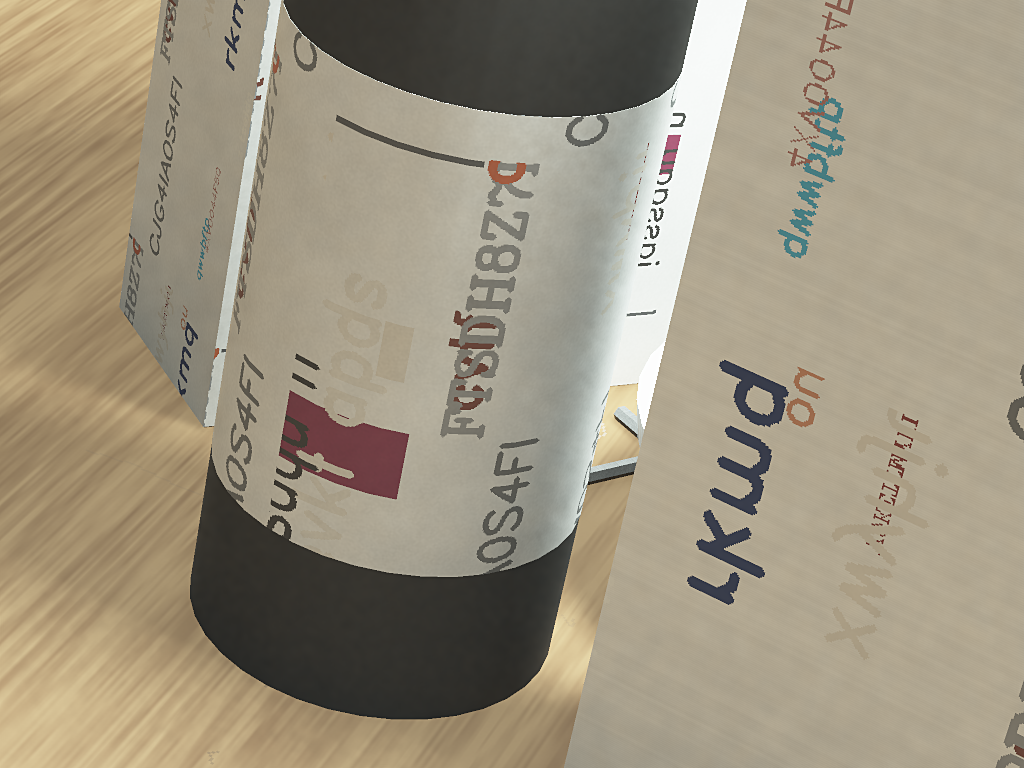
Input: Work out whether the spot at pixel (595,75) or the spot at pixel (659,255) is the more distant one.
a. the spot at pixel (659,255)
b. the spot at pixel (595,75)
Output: a
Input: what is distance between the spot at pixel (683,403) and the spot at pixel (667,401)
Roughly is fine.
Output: 4 mm
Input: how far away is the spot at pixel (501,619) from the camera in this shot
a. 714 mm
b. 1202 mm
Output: a
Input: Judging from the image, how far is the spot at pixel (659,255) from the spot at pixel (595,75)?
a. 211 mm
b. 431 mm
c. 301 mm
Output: a
